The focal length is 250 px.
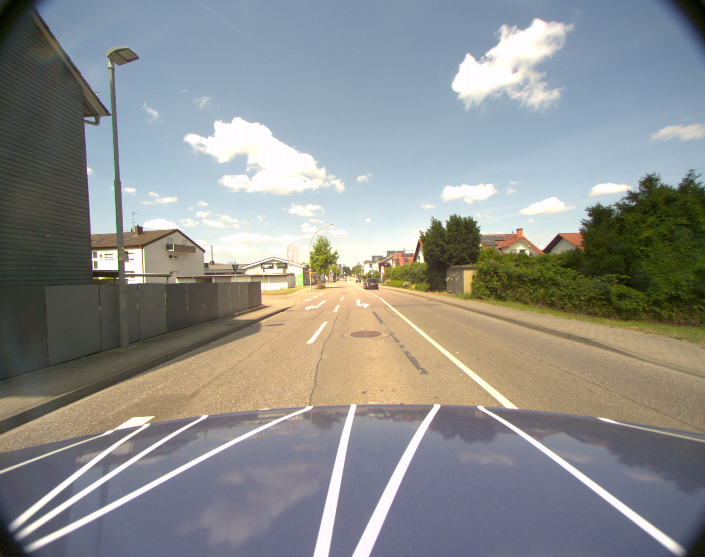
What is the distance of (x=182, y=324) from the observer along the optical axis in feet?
25.4

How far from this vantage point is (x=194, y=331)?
8.18 m

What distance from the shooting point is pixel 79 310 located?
4879 mm

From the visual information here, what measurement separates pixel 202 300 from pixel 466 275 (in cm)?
1599

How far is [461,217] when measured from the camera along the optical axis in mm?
20059

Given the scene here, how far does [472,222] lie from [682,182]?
1024 centimetres

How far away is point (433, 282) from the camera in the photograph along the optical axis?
23.5 meters

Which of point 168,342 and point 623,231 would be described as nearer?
point 168,342

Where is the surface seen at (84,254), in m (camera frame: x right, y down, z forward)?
(-8.31, -0.83, 7.64)

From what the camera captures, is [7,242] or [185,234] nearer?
[7,242]

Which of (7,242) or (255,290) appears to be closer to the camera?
(7,242)

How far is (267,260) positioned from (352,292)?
1196 inches

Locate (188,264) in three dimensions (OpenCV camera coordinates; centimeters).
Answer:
(-2958, -300, 4431)

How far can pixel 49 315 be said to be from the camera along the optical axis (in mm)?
4406

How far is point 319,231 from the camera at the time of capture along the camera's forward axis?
2881 cm

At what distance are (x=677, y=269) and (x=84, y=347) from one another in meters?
22.3

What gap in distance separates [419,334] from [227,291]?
7.97m

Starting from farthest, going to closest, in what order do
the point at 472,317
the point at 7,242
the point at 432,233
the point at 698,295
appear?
the point at 432,233 > the point at 698,295 > the point at 472,317 > the point at 7,242

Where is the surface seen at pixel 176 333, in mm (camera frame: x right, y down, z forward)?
(-5362, 1567, 7497)

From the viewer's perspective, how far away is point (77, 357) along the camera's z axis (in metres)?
4.83

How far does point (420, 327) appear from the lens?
824cm

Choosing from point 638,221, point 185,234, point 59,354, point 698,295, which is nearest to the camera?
point 59,354

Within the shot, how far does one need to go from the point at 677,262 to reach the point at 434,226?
13.2m
